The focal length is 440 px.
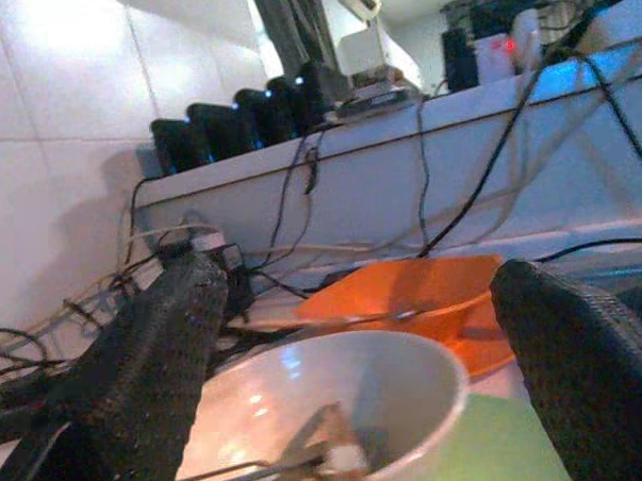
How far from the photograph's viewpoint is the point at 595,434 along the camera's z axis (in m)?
0.065

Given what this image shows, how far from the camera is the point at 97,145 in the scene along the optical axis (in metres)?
0.724

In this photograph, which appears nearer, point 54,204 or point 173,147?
point 54,204

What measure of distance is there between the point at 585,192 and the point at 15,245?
73.2cm

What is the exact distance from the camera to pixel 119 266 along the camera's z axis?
2.344 feet

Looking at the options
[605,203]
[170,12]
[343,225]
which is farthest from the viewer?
[170,12]

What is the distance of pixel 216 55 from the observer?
1064 mm

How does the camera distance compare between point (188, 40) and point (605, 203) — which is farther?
point (188, 40)

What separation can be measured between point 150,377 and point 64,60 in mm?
805

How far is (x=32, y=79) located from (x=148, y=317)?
74.8cm

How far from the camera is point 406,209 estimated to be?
572 mm

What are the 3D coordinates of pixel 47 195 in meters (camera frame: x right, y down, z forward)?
(-0.405, -0.067, 0.633)

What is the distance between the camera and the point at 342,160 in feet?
1.946

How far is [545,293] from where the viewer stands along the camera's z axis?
7.8 cm

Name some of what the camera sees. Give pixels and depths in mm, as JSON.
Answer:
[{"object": "wall", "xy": [65, 106], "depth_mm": 684}]

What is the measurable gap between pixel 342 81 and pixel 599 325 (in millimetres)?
714

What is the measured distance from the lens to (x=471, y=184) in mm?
534

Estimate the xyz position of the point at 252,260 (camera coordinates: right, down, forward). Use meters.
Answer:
(-0.110, 0.032, 0.692)
